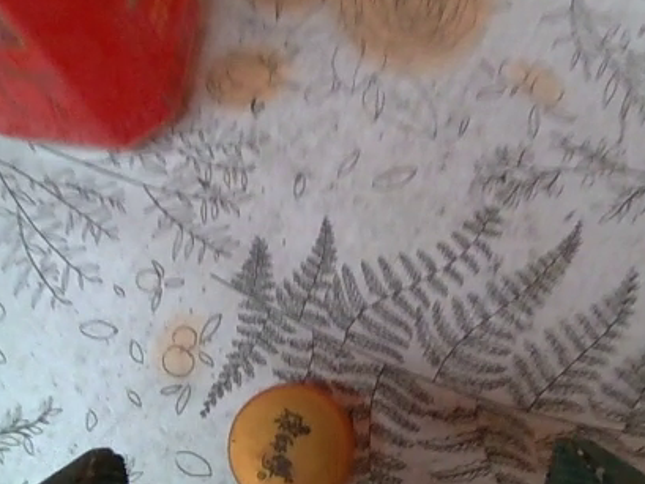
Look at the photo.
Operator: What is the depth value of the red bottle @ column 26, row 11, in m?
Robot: roughly 0.123 m
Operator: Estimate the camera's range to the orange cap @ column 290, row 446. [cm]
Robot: roughly 14.1 cm
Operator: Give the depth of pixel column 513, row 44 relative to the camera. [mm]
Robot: roughly 178 mm
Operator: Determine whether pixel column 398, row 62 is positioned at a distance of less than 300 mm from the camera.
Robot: yes
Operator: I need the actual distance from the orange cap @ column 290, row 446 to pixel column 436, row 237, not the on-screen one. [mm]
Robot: roughly 66 mm
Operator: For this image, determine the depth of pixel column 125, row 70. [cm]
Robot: roughly 15.1 cm
